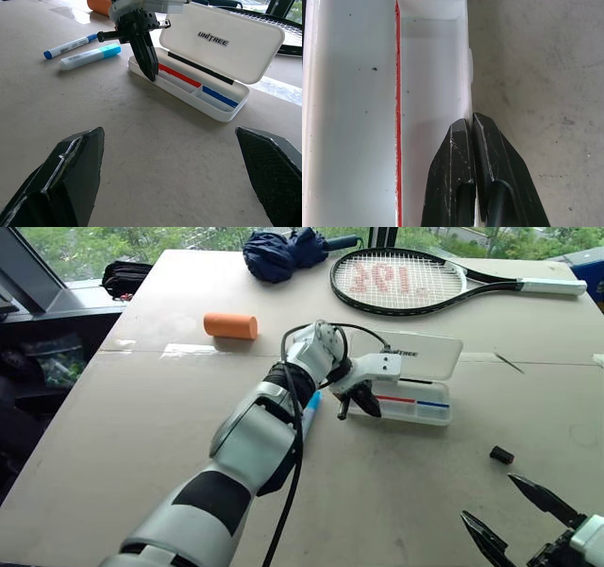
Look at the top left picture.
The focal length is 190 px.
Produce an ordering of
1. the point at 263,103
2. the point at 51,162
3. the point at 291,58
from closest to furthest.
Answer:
1. the point at 51,162
2. the point at 263,103
3. the point at 291,58

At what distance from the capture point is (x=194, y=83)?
298mm

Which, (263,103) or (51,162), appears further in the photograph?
(263,103)

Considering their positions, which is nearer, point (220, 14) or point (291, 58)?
point (220, 14)

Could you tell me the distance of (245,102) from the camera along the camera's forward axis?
27.2 centimetres

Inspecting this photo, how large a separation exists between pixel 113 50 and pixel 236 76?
0.713 ft

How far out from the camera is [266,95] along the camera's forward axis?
0.30 meters

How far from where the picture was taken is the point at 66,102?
0.814ft

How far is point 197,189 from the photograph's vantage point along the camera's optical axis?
0.17 metres

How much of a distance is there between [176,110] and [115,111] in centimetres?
8.1

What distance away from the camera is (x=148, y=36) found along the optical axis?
27.0cm

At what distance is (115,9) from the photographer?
25.4cm

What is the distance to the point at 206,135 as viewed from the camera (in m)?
0.22

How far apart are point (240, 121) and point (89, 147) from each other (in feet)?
0.74

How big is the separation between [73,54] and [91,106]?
158mm

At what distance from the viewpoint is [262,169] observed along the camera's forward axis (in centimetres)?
7.7

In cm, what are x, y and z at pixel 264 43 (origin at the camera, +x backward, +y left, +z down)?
(-23.5, -14.7, -9.1)

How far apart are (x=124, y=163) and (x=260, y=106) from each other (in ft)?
0.72

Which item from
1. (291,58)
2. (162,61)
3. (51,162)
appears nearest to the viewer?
(51,162)

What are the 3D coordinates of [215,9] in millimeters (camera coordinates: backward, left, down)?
(-253, -91, -144)

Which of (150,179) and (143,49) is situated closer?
(150,179)

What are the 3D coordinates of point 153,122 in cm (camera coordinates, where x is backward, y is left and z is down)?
(-23.3, -0.6, 1.1)

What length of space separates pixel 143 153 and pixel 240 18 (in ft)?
0.69
